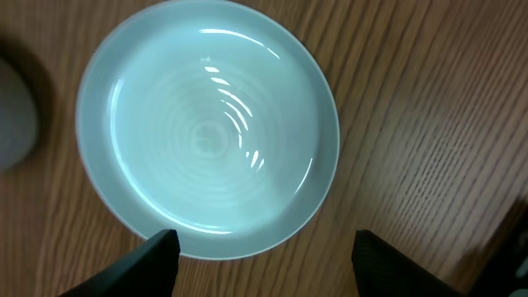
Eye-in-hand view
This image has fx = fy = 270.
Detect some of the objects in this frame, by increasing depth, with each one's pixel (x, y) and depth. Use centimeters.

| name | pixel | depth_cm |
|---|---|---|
| gray cup | [18, 118] | 19.0 |
| light blue plate | [209, 122] | 20.3 |

